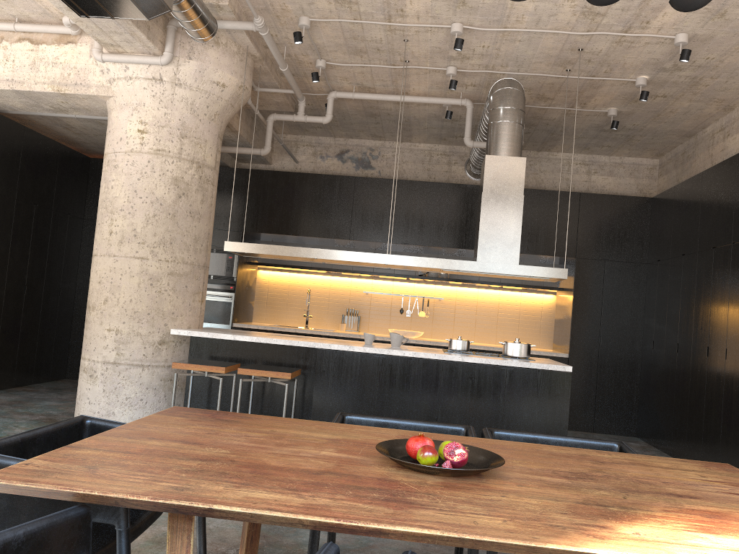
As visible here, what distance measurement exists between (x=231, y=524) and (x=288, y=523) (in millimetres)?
2273

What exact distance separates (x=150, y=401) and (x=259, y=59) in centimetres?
345

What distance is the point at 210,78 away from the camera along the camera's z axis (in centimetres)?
584

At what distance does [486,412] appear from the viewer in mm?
5425

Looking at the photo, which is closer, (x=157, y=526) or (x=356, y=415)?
(x=356, y=415)

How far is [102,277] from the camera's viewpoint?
5.78 meters

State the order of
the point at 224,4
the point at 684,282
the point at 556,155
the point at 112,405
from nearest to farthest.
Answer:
the point at 224,4 < the point at 112,405 < the point at 684,282 < the point at 556,155

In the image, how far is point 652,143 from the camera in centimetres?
841

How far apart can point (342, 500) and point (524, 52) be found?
208 inches

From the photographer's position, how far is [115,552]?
2140 mm

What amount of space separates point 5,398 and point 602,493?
6669 mm

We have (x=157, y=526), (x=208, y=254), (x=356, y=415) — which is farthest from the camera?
(x=208, y=254)

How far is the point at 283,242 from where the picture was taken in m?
9.49

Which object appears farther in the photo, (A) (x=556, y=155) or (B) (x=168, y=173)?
(A) (x=556, y=155)

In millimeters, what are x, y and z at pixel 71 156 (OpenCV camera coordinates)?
(-3855, -1565, 8287)

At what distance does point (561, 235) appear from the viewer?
818 cm

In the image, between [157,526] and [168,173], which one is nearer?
[157,526]

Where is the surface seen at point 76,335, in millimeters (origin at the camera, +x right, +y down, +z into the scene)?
(-3934, 781, 8603)

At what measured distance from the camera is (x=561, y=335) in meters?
8.57

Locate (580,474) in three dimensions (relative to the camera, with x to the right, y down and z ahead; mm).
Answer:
(739, 691, 2239)

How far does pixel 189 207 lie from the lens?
5.93 metres

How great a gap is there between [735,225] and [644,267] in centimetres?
225

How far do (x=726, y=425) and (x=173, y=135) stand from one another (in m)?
5.62
